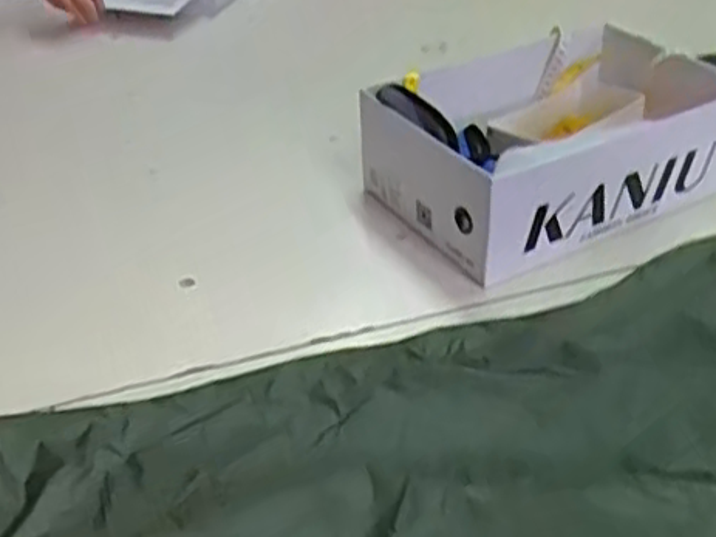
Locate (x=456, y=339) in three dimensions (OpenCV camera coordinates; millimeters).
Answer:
(89, 64, 802)

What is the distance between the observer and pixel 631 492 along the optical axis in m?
0.62

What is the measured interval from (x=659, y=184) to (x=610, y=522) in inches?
18.52

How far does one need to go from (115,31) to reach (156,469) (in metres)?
1.08

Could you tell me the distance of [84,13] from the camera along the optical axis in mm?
1692

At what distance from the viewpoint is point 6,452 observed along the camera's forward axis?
660mm

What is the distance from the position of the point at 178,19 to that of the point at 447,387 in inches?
48.45

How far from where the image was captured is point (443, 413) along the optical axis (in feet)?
2.36

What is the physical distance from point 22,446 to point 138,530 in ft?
0.39

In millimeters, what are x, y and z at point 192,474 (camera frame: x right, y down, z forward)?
(-121, 151, 663)

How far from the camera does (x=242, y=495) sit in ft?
2.11

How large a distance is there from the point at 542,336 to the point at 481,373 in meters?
0.08

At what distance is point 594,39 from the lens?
3.800 feet

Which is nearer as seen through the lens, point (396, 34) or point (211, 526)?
point (211, 526)

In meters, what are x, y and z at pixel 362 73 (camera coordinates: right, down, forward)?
(0.007, -0.277, 1.272)

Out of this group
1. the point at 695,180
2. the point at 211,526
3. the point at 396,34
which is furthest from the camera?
the point at 396,34

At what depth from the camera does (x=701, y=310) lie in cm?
78.9

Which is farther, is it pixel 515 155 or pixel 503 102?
pixel 503 102

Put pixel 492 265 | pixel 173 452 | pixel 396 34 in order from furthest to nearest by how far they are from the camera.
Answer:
pixel 396 34 → pixel 492 265 → pixel 173 452

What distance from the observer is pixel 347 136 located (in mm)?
1275

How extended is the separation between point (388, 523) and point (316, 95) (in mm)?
787

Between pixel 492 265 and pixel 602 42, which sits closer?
pixel 492 265

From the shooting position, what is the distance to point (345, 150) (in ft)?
4.24
